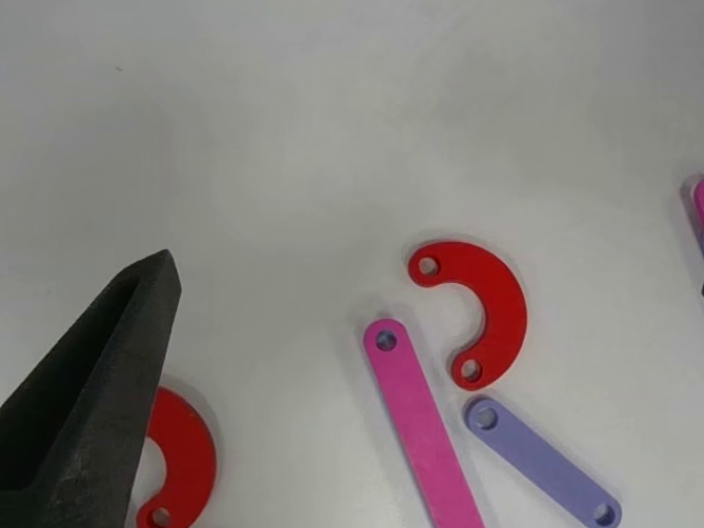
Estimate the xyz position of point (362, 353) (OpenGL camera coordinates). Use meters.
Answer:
(0.005, -0.041, -0.305)

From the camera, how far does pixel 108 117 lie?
31.2 centimetres

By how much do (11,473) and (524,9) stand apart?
0.31 metres

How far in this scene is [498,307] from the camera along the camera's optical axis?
0.31 meters

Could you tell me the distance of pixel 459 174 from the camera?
1.040ft

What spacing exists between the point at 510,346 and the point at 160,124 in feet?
0.61

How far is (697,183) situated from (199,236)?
0.24 m

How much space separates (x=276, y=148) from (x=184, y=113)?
0.143 feet

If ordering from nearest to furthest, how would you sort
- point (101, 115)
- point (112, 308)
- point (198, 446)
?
point (112, 308) < point (198, 446) < point (101, 115)

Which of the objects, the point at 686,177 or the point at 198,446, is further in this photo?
the point at 686,177

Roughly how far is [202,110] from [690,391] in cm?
26.3

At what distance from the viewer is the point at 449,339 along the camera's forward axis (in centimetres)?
30.8

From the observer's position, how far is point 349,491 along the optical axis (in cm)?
29.8

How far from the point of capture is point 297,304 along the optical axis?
1.005 feet

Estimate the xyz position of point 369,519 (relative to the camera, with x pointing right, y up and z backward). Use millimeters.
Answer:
(8, -114, -297)

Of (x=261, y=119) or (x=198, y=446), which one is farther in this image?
(x=261, y=119)

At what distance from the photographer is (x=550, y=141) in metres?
0.32

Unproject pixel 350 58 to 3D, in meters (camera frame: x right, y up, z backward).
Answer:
(0.000, 0.095, -0.321)

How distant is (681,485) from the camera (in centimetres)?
30.7

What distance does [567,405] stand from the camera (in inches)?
12.12

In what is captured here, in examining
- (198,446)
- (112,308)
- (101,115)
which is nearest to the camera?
(112,308)

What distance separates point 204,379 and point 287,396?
1.46 inches
